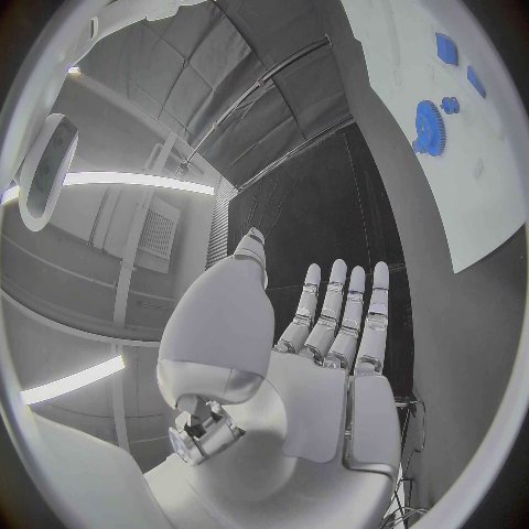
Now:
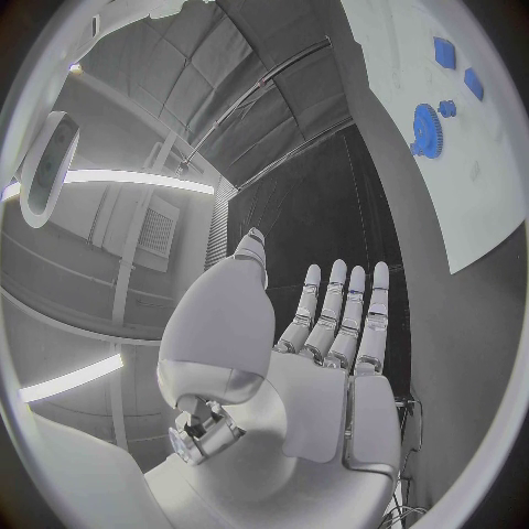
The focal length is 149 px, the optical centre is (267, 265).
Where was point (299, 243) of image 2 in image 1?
[299, 242]
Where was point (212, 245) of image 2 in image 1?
[212, 245]
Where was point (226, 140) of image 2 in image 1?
[226, 140]
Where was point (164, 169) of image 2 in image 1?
[164, 170]
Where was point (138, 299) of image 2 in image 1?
[139, 300]
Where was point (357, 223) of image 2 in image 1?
[358, 222]
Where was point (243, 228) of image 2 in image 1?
[243, 229]
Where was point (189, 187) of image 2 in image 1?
[189, 189]
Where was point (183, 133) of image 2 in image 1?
[183, 134]
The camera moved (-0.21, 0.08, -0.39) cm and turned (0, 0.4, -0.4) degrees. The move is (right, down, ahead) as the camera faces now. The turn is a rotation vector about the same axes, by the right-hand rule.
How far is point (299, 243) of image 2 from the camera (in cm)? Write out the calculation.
Same point in image 1: (299, 242)
Lens distortion: small
Without the rotation = (299, 242) rotated by (0, -0.4, 0.4) degrees = (298, 242)
Disparity in x = 298 - 299 = -1 px, too small to triangulate
Depth by eye ≈ 88.1 cm
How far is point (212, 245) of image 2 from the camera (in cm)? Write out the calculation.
Same point in image 1: (212, 245)
Lens distortion: small
Without the rotation = (212, 245) rotated by (0, -0.4, 0.4) degrees = (211, 245)
Disparity in x = 211 - 212 = -1 px, too small to triangulate
Depth by eye ≈ 151.3 cm
